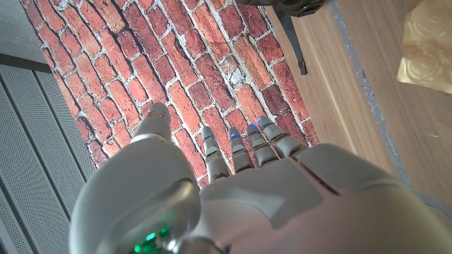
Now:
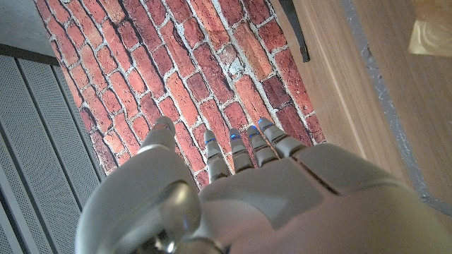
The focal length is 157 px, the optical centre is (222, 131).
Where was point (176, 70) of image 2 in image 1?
[178, 79]
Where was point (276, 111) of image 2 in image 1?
[275, 117]
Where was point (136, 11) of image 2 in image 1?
[137, 21]
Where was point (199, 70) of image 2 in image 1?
[201, 79]
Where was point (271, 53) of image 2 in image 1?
[269, 65]
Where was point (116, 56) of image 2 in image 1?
[116, 64]
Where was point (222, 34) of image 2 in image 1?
[223, 46]
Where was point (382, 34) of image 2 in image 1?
[375, 63]
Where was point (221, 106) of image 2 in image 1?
[223, 114]
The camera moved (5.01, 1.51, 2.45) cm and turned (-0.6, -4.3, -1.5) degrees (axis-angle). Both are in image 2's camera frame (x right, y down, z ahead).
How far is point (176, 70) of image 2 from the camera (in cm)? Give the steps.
Same point in image 1: (178, 79)
Lens distortion: small, but non-square pixels can throw off triangulation
Estimated depth ~ 54.5 cm
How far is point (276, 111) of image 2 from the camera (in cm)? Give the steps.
Same point in image 1: (275, 117)
Lens distortion: small
With the camera's turn undone = (275, 117) rotated by (0.6, 4.3, 1.5) degrees = (289, 117)
Shift in x = 289 - 276 = 13 px
Pixels from centre = 289 - 222 = 67 px
Depth = (focal length * move right - pixels from centre * move ahead) / shift = (157 * 5.01 - 67 * 2.45) / 13 = (786.57 - 164.15) / 13 = 622.42 / 13 = 47.9 cm
